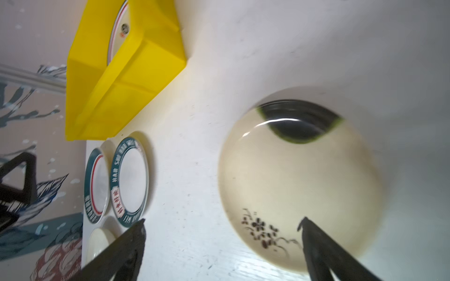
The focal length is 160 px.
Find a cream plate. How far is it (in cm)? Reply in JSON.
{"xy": [297, 169], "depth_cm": 16.2}
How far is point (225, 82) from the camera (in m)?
0.226
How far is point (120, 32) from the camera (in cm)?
36.0
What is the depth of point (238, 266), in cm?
19.3
